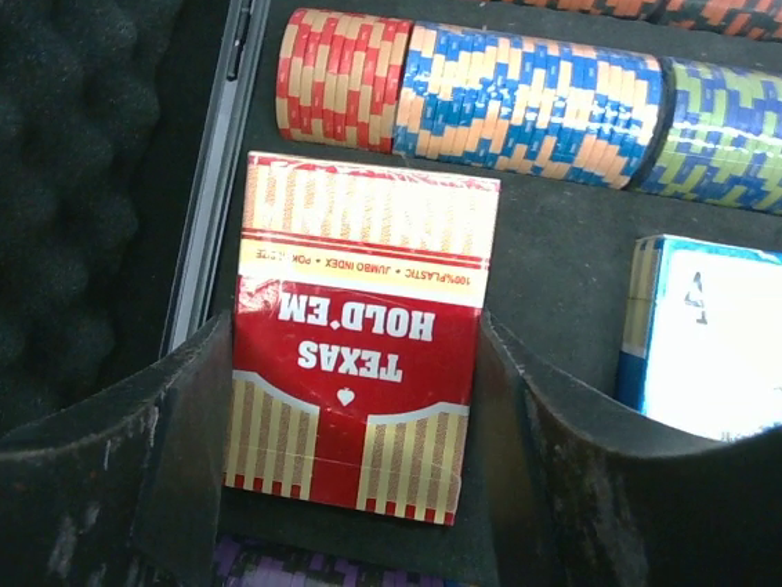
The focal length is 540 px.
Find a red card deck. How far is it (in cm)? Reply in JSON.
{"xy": [365, 258], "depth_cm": 12.6}
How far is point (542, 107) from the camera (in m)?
0.143
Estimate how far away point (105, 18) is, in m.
0.138
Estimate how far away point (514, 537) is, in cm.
6.9
